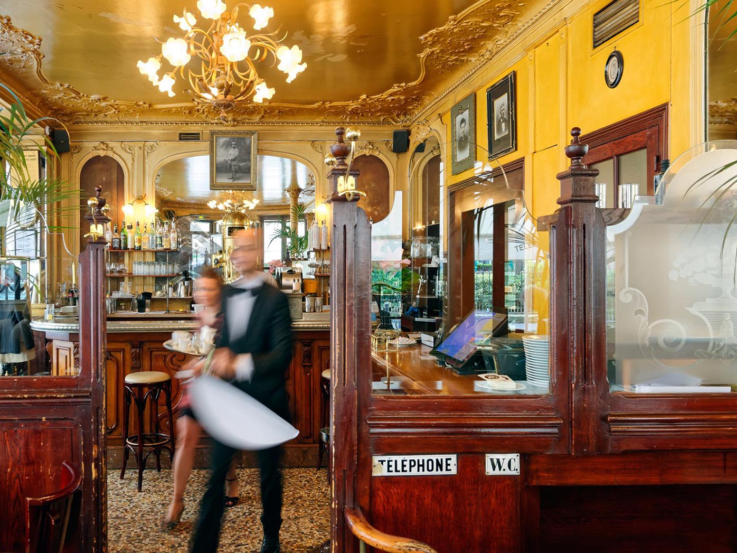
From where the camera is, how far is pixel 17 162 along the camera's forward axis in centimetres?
269

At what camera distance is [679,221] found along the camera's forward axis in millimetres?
1792

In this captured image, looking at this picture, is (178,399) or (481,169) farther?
(481,169)

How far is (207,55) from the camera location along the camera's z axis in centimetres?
482

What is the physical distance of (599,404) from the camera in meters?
1.78

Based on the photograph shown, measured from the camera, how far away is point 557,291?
5.96ft

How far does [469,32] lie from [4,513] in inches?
220

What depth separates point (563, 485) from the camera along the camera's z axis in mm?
1850

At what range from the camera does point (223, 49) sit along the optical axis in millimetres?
4323

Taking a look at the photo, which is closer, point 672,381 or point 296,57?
point 672,381

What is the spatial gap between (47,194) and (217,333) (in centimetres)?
114

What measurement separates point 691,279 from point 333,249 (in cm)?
118

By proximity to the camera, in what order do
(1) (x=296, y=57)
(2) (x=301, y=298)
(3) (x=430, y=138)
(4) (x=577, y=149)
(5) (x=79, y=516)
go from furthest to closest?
(3) (x=430, y=138)
(2) (x=301, y=298)
(1) (x=296, y=57)
(5) (x=79, y=516)
(4) (x=577, y=149)

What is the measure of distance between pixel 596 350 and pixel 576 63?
3837 mm

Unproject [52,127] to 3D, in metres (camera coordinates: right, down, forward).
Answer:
(-4.81, -2.29, 9.02)

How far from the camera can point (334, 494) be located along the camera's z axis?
5.99 feet

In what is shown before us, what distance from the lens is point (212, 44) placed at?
15.7 ft

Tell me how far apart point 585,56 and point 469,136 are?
2.47 metres

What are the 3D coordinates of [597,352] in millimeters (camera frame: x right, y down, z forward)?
(740, 243, 1779)

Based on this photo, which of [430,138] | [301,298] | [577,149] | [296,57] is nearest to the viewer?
[577,149]

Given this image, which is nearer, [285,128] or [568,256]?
[568,256]

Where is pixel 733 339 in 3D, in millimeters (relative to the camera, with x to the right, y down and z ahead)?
(1199, 208, 1783)

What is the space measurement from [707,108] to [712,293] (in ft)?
6.92
